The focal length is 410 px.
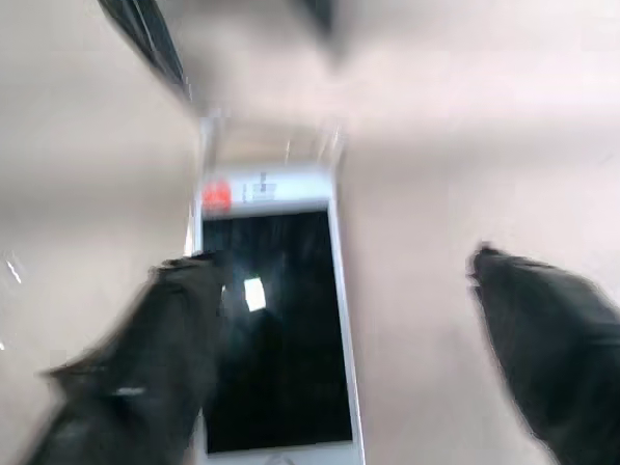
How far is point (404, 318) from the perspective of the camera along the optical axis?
0.161m

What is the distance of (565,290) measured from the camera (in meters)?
0.069

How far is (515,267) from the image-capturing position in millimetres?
80

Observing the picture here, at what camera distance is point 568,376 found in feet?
0.210

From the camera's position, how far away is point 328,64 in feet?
0.626

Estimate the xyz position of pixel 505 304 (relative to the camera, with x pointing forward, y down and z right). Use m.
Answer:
(0.082, 0.015, 0.039)

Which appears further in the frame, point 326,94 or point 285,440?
point 326,94

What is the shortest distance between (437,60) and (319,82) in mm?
60

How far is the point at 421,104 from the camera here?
0.636 feet

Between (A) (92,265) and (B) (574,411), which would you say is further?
(A) (92,265)

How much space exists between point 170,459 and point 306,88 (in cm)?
16.1

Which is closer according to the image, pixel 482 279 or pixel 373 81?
pixel 482 279

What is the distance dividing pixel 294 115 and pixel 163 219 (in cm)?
7.3

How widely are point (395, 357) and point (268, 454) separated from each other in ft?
0.186

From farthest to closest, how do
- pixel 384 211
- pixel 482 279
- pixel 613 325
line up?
pixel 384 211 > pixel 482 279 > pixel 613 325

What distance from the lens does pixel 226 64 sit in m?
0.184

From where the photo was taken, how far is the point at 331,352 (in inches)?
5.80

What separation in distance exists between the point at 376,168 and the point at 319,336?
8.0cm

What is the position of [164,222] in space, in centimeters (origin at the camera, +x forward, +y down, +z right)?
(16.1, -0.4, -5.7)

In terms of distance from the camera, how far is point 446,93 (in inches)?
7.71

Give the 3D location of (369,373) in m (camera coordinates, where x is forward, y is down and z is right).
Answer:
(0.153, 0.053, 0.022)

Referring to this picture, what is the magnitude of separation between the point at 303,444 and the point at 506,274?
0.093m

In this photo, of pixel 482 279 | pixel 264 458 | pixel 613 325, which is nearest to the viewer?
pixel 613 325
